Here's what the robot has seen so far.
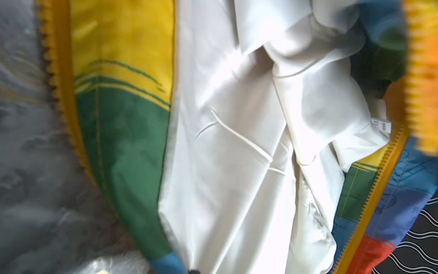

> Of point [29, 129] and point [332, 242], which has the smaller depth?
Point [29, 129].
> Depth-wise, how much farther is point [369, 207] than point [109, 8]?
By about 17.8 cm.
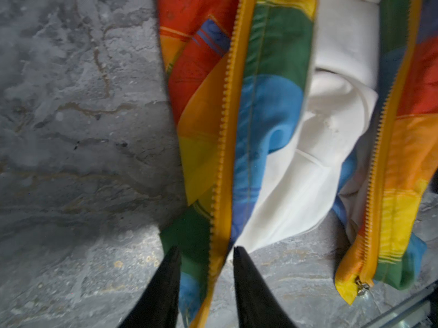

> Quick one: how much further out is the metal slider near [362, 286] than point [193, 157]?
By about 10.2 cm.
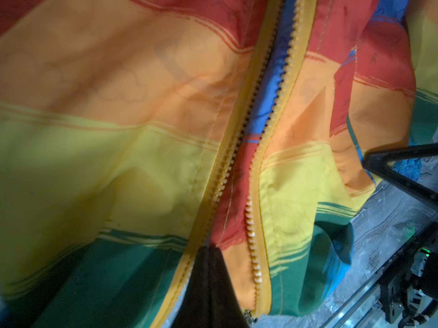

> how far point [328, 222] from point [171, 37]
Approximately 17.1 cm.
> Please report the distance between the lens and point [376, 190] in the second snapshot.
It's roughly 16.5 cm from the lens.
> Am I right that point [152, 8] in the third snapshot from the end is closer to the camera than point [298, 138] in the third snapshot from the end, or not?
Yes.
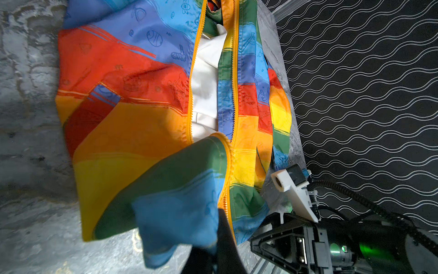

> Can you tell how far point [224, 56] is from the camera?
It's 27.5 cm away.
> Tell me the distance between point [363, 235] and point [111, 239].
Just about 31.7 cm.
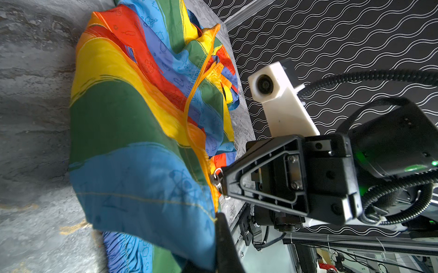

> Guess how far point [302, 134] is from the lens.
Close to 16.7 cm.
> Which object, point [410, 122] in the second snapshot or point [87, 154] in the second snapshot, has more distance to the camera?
Point [410, 122] in the second snapshot is farther.
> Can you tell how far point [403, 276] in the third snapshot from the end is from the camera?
29.4 cm, roughly.
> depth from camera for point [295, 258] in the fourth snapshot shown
Roughly 21.6 cm from the viewpoint.
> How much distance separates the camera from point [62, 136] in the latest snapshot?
About 16.3 cm.
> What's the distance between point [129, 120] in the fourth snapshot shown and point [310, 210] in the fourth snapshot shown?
Around 28.6 cm, point to point.
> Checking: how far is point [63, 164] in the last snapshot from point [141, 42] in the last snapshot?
That's roughly 17.5 cm.
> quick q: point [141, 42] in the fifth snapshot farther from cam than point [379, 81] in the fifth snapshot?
No.
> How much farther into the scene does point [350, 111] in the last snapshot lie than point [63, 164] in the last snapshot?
Roughly 42.2 cm farther from the camera.
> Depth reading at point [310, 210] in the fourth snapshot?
Estimated at 24.4 cm.
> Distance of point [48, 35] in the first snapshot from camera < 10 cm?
Yes.
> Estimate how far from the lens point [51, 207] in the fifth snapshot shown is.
Somewhere near 14.8 cm.
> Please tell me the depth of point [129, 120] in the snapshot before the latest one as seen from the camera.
Roughly 15.0 cm.
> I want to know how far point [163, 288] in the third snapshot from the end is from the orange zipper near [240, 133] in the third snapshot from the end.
They're about 8.7 cm apart.
